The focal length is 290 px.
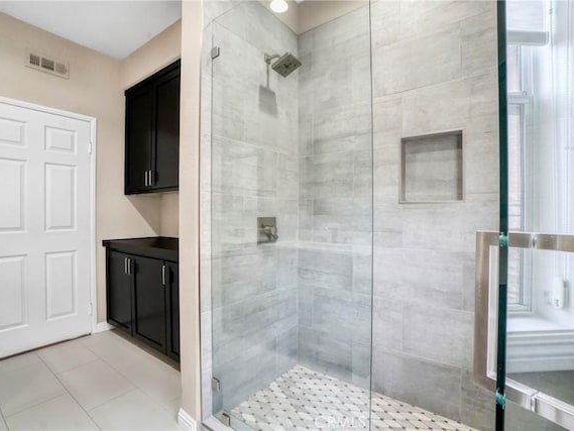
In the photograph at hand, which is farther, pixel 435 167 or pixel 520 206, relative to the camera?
pixel 435 167

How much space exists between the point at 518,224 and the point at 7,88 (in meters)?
3.30

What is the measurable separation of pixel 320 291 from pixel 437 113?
128 cm

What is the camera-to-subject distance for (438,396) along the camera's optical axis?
164 centimetres

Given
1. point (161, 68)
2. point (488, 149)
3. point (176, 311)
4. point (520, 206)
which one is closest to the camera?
point (520, 206)

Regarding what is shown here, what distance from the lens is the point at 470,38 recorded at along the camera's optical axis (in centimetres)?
152

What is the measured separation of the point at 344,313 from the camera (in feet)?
5.86

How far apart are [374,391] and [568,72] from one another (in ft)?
6.23

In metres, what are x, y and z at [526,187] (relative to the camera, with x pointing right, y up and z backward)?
(0.53, 0.06, -0.63)

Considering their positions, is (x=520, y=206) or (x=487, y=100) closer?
(x=520, y=206)

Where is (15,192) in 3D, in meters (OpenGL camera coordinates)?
(-2.16, 0.18, -2.29)

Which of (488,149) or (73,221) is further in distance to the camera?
(73,221)

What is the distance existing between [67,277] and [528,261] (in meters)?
3.20

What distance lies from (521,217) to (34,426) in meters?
2.34

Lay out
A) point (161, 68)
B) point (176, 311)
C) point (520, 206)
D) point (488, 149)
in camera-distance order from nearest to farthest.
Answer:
point (520, 206), point (488, 149), point (176, 311), point (161, 68)

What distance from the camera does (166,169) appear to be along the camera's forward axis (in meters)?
2.42

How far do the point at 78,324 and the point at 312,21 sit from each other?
123 inches

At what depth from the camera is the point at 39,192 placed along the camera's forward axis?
7.90 feet

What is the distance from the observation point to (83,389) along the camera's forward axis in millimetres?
1863

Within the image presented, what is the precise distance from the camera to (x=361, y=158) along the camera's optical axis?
1724 millimetres

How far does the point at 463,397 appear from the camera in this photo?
1.56 metres

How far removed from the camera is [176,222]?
3016 mm

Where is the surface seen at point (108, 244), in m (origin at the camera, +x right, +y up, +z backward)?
(-1.71, -0.28, -2.77)
